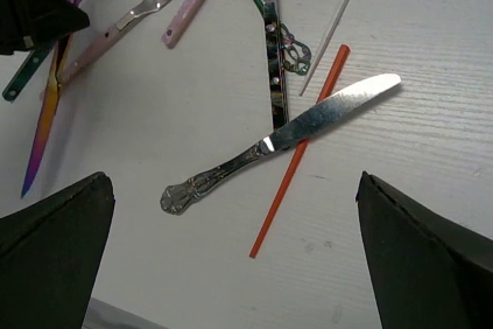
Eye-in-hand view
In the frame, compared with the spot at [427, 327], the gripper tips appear higher.
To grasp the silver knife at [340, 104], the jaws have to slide right.
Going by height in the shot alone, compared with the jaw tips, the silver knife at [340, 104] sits higher.
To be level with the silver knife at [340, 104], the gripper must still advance 161 mm.
